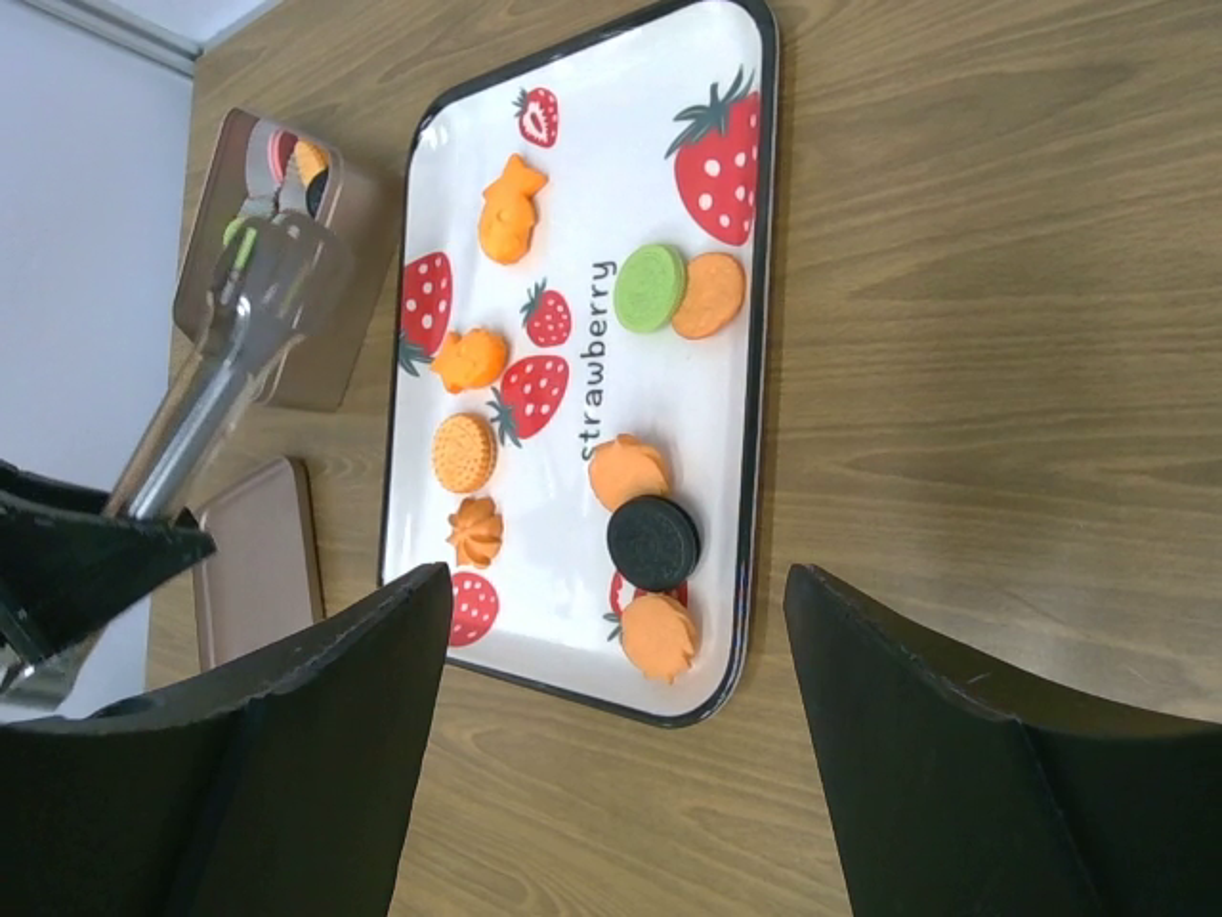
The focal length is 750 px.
1. Suppose the small orange cookie at 464,444 stays put and the black cookie at 652,533 is blown away from it. Would the black cookie at 652,533 drift to the right in the photo?
1: no
2: yes
2
2. If the gripper drifted off the black cookie at 652,533 and ended up over the small orange cookie at 464,444, which way did it drift, left or right?
1: left
2: right
1
